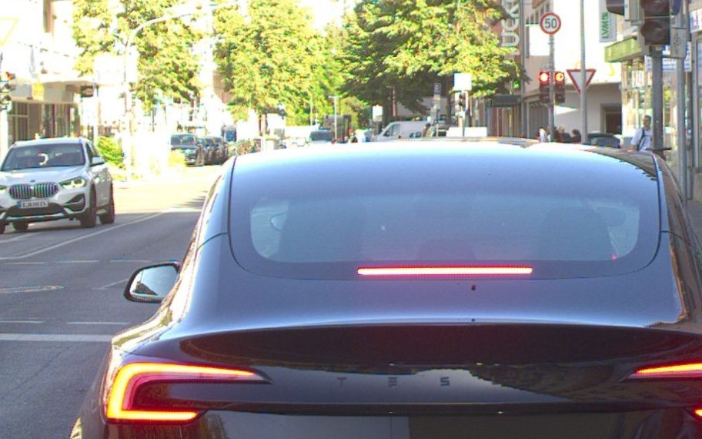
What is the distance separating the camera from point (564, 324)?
5.79 meters

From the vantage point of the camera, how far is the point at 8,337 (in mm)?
18963

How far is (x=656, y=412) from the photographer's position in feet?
18.7

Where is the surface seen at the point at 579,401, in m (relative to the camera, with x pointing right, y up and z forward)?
(0.49, -0.39, 5.69)

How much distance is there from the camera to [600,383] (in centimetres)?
573

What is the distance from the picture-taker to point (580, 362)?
224 inches

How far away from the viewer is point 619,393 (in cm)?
575

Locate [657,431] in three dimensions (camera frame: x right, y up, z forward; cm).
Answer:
(66, -46, 570)

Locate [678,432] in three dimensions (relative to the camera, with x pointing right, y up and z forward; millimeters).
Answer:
(712, -460, 5732)

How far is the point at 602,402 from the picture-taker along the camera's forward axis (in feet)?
18.9

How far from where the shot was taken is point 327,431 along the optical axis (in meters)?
5.86

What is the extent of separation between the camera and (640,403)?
18.9 feet
